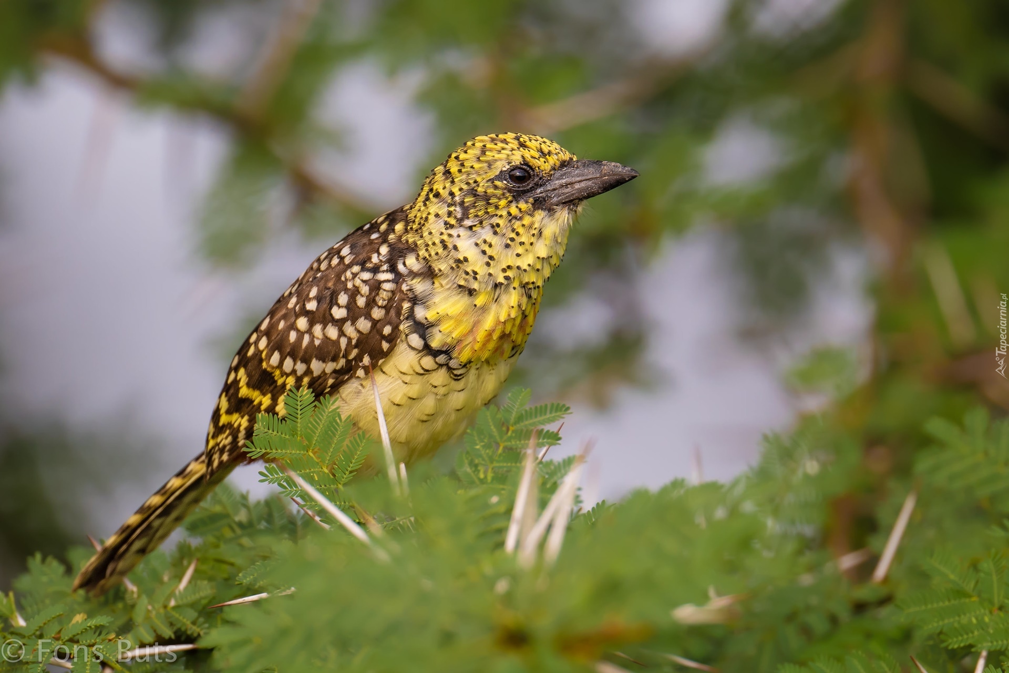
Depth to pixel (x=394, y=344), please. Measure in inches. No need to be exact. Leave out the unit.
10
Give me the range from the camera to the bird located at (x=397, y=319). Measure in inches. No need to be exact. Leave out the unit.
10
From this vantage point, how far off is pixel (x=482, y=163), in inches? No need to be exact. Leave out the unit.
11
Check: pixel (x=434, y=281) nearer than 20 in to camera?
yes
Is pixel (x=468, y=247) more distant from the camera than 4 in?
yes
